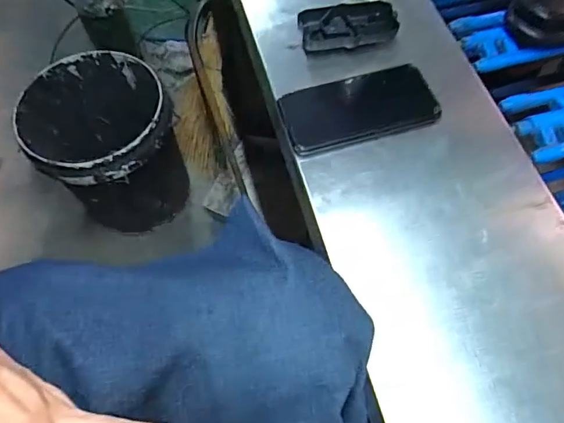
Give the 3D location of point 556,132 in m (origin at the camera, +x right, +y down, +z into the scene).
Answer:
(0.317, -0.091, 0.521)

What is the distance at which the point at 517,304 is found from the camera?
1.301 feet

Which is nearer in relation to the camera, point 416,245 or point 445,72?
point 416,245

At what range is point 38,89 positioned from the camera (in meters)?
1.000

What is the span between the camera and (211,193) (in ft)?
4.137

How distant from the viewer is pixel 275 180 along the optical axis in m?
1.282

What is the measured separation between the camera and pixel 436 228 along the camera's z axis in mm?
429

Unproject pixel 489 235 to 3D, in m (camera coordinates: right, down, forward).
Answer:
(0.197, 0.022, 0.427)

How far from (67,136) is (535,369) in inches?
42.42

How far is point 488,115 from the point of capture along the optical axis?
496mm

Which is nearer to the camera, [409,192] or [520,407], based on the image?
[520,407]

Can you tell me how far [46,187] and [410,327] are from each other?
1260 millimetres

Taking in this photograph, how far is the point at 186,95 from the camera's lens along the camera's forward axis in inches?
52.08

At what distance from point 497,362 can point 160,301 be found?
277 millimetres

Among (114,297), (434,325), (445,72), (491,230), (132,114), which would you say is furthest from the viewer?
(132,114)

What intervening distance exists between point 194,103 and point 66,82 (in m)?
0.364

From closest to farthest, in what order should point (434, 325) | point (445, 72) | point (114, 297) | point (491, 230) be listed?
point (114, 297), point (434, 325), point (491, 230), point (445, 72)

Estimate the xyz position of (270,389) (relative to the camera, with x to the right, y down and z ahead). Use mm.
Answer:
(-8, 124, 316)

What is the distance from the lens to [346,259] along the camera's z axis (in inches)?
16.36

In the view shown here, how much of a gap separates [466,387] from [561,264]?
15.1cm

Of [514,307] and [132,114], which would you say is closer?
[514,307]

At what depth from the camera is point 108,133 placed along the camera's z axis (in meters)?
1.237

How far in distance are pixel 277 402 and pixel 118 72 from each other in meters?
0.976
